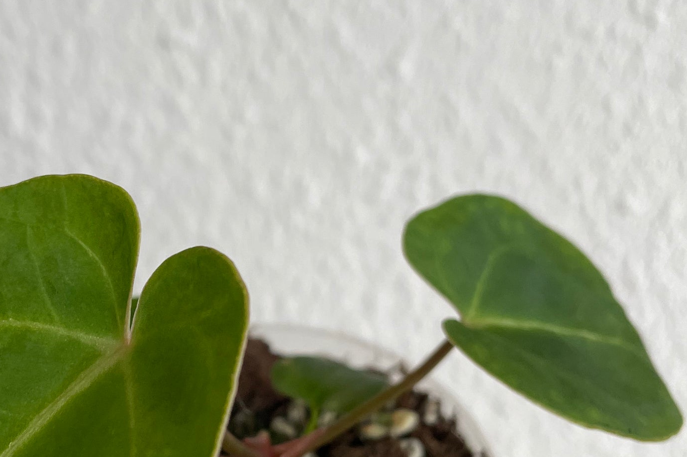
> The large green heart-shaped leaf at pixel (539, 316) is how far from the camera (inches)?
approximately 10.4 inches
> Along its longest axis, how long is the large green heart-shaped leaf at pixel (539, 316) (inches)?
approximately 2.3 inches
